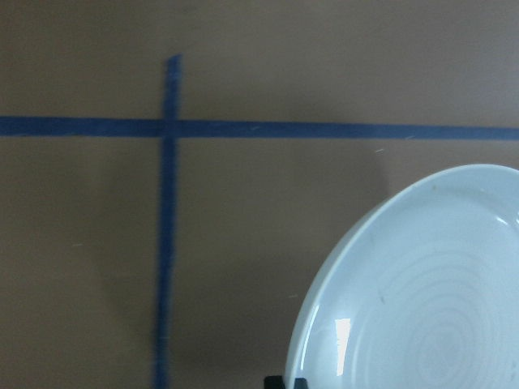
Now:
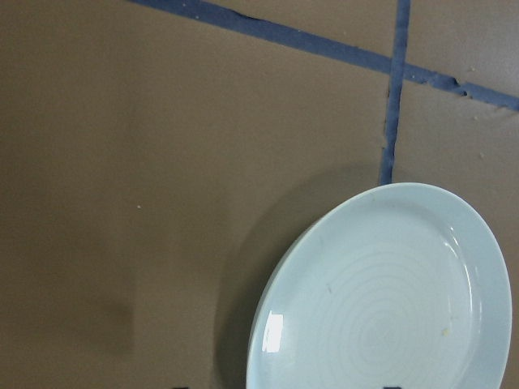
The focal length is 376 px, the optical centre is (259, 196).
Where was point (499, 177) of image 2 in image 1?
out of view
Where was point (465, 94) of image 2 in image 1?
out of view
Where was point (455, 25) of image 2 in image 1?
out of view
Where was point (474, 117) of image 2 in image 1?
out of view
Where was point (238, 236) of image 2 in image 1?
out of view
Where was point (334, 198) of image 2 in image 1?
out of view
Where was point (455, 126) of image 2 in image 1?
out of view
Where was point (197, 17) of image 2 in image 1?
out of view
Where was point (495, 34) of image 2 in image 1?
out of view
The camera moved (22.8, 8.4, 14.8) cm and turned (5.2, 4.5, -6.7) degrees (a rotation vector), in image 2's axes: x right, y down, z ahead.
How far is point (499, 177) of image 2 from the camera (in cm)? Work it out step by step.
Same point in image 1: out of view, so can't triangulate
Depth by eye ≈ 26.1 cm
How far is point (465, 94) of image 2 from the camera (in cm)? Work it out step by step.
Same point in image 1: out of view, so can't triangulate
Depth by eye ≈ 24.4 cm
